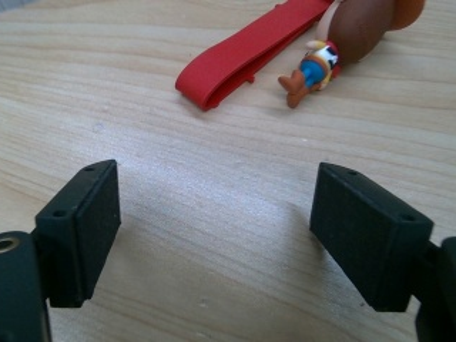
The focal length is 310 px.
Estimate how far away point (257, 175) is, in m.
0.117
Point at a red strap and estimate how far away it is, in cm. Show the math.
Position in the image: (227, 64)
Endpoints: (242, 28), (266, 62)
Size in pixels = sqrt((266 - 242)**2 + (62 - 28)**2) = 42 px
True size ~ 1.8 cm
Distance = focal length * true size / size in pixels = 310 * 1.8 / 42 = 13.3 cm
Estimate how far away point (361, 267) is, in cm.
7.4
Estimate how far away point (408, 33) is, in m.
0.151
